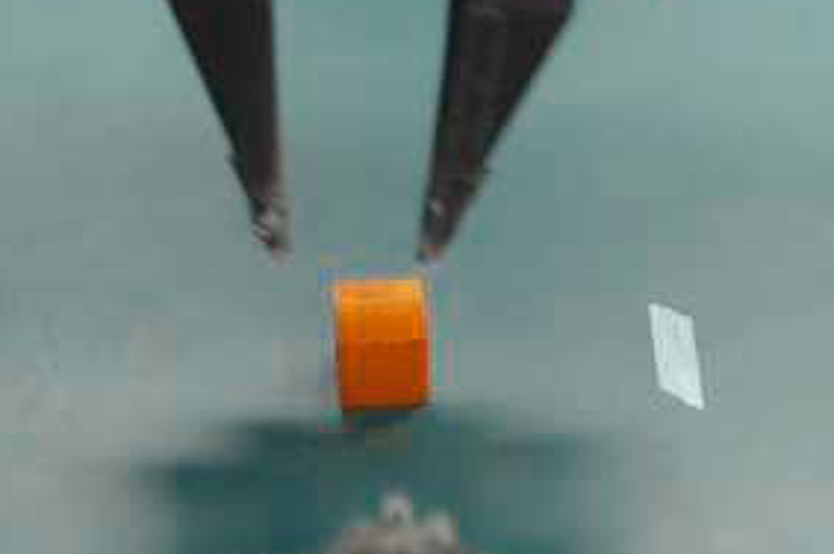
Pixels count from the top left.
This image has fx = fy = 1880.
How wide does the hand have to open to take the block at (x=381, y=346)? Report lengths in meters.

0.025 meters.

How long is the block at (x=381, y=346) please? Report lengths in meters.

0.036 meters.

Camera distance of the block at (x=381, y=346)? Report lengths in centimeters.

47.4 centimeters.

